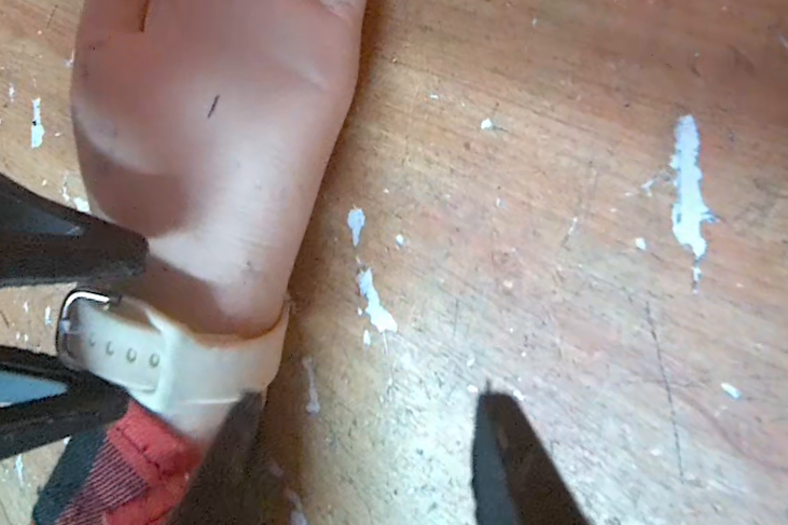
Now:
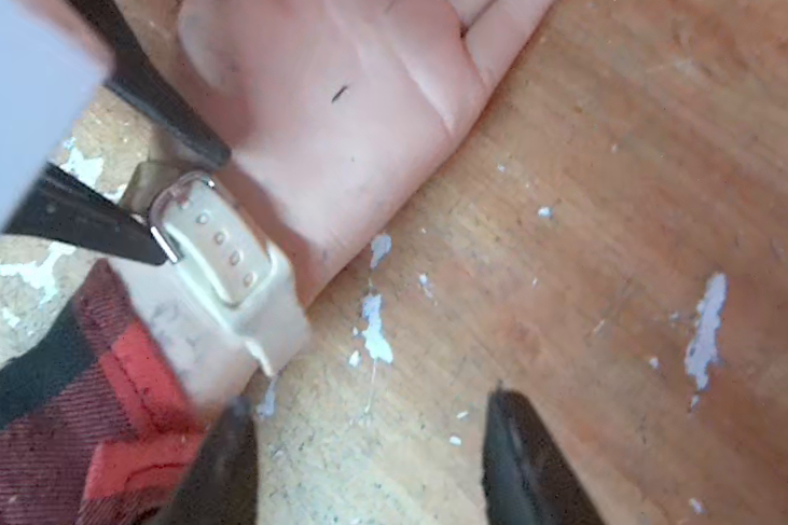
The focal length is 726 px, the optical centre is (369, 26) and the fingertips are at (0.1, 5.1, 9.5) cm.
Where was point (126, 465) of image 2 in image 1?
[140, 519]
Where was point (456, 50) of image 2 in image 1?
out of view
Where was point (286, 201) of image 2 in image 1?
[187, 248]
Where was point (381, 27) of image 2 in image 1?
[230, 15]
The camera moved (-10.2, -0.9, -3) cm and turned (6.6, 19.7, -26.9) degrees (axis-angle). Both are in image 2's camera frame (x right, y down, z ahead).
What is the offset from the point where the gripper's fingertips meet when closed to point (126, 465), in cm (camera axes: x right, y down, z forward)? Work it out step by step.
In image 1: (140, 519)
Lens distortion: small
With the camera's turn undone = (140, 519) rotated by (-6.6, -19.7, 26.9) degrees = (-546, 520)
Shift in x = -546 − 126 = -672 px
Pixels from centre = -546 − 369 = -915 px
Depth = (focal length × move right − pixels from centre × move ahead) ÷ shift = (726 × (-10.2) − (-915) × (-3)) ÷ (-672) = (-7405.2 − 2745) ÷ (-672) = -10150.2 ÷ (-672) = 15.1 cm
Right of the camera ≈ -5.1 cm
Down from the camera ≈ 8.5 cm
From the fingertips = (right, down, depth) − fingertips = (-5.1, 8.5, 15.1) − (0.1, 5.1, 9.5) = (-5.2, 3.4, 5.6) cm
Between the fingers? no
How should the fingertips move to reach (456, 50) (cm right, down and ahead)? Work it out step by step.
In image 1: out of view, so can't triangulate
Depth by eye ≈ 20.9 cm
Right of the camera = (x − centre x) × depth ÷ focal length = (456 − 369) × 20.9 ÷ 726 = 2.5 cm
Down from the camera = (y − centre y) × depth ÷ focal length = (50 − 26) × 20.9 ÷ 726 = 0.7 cm
From the fingertips = (right, down, depth) − fingertips = (2.5, 0.7, 20.9) − (0.1, 5.1, 9.5) = (2.4, -4.4, 11.4) cm
Between the fingers? no
